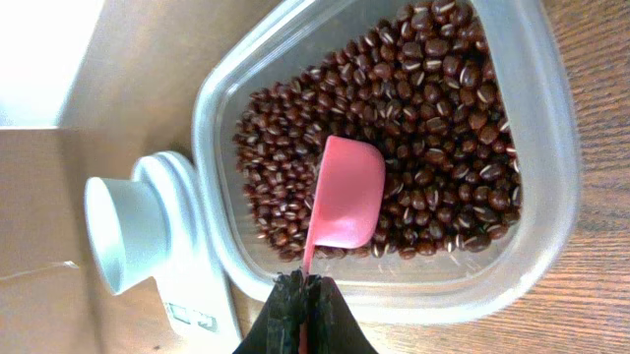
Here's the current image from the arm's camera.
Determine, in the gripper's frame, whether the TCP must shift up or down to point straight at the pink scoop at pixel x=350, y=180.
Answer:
Up.
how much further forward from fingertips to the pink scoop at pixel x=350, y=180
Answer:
Around 3.1 cm.
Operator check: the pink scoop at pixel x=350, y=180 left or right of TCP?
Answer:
Right.
